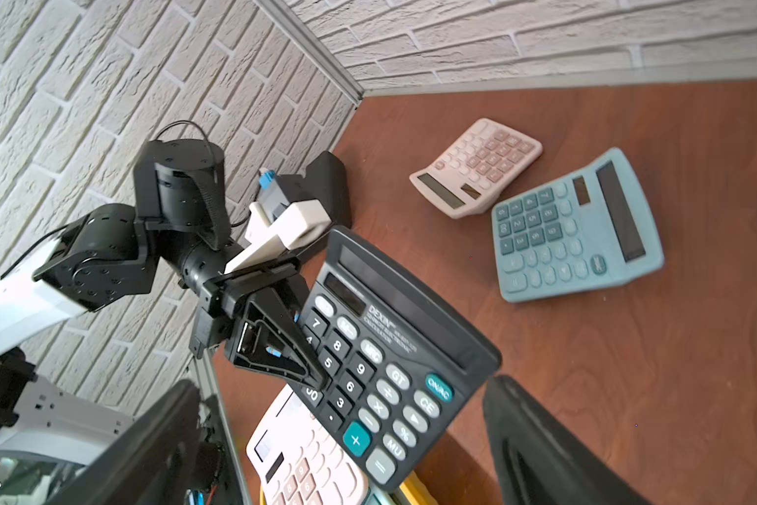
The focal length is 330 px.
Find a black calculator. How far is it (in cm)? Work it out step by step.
Location: (406, 358)
Endpoints: (305, 304), (448, 424)
Span in pixels = √((448 - 305)² + (424 - 304)²) = 187 px
Actual span ≈ 12.7 cm
Depth = focal length · actual span / span in pixels = 330 · 12.7 / 187 = 22.4 cm
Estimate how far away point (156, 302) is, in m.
0.79
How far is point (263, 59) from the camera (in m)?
0.79
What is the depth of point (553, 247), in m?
0.34
